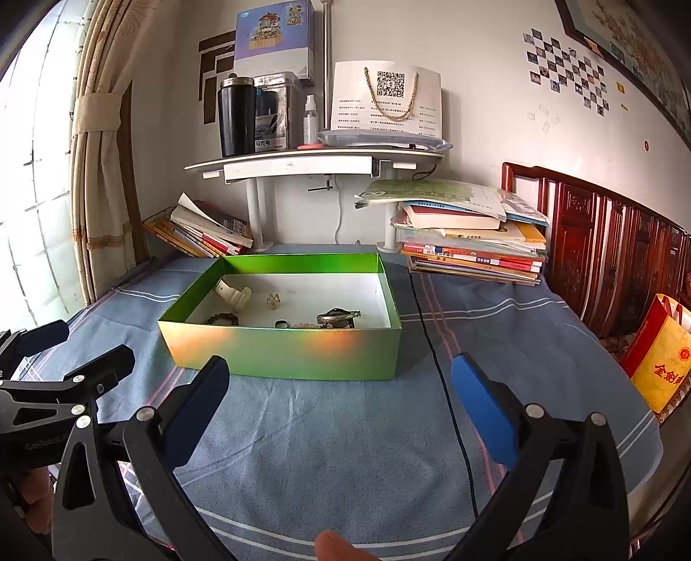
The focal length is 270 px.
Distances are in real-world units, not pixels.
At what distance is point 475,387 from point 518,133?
77.4 centimetres

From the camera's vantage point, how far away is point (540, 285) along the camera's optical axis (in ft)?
1.477

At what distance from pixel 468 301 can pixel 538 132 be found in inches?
23.28

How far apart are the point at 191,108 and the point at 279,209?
1.407 ft

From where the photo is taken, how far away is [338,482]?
173mm

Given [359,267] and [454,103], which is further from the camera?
[454,103]

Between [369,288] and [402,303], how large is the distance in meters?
0.060

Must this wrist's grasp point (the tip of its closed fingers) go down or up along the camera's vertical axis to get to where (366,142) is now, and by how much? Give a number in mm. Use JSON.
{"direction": "up", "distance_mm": 268}

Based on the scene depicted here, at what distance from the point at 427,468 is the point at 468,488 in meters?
0.043

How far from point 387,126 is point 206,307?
0.485 meters

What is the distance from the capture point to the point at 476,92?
0.504 metres

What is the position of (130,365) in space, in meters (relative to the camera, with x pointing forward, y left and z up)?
(0.115, 0.125, -0.050)

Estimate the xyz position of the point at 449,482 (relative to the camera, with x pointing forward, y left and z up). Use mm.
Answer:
(161, -90, -169)

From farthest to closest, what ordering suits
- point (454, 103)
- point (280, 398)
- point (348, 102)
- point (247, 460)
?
point (454, 103), point (348, 102), point (280, 398), point (247, 460)

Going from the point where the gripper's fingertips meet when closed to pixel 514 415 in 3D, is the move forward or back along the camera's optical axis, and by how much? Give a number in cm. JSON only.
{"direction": "back", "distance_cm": 6.6}

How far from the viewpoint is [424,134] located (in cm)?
48.8

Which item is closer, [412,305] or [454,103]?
[412,305]

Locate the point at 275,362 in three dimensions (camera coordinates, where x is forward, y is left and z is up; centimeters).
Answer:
(26.9, 7.0, -8.7)

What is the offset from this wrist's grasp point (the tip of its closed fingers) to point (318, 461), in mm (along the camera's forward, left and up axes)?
(63, 21, -121)

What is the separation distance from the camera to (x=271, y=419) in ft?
0.763

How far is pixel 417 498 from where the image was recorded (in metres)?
0.153

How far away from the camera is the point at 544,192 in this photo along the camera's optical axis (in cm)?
57.9

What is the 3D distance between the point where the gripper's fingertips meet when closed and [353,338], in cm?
12.4

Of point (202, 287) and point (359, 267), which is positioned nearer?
point (202, 287)

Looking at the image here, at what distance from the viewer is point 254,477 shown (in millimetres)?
171

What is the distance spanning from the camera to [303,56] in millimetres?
445

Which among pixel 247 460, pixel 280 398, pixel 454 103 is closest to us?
pixel 247 460
